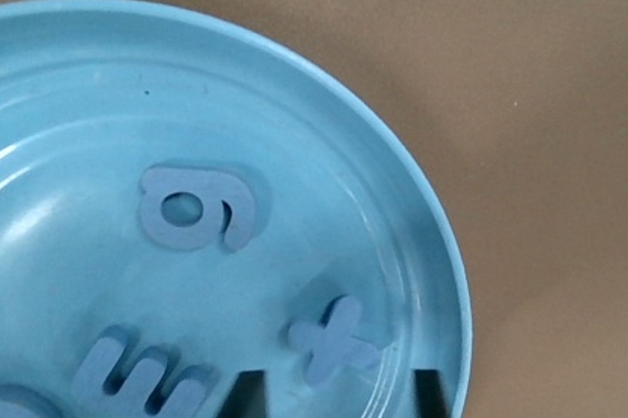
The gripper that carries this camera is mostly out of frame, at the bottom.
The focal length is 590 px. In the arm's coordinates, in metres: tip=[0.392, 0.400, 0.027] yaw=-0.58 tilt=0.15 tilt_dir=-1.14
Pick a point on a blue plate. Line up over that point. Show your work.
Blue plate: pixel (389, 170)
Going straight down, the gripper lands at: (333, 364)
Gap right in the image: about 0.017 m
Gap up in the image: about 0.063 m
Image right, in the arm's axes = (cos(yaw), sin(yaw)) = (cos(-0.58), sin(-0.58)) = (0.836, -0.548)
Image up, in the arm's axes = (-sin(yaw), cos(yaw)) = (0.548, 0.836)
Move = gap right * image right + gap up * image up = 0.017 * (0.836, -0.548) + 0.063 * (0.548, 0.836) = (0.049, 0.043) m
New position = tip + move = (0.392, 0.400) + (0.049, 0.043) = (0.441, 0.443) m
Length of the move = sqrt(0.049^2 + 0.043^2) = 0.065 m
Lined up already (within 0.02 m)? 0.065 >= 0.02, so no
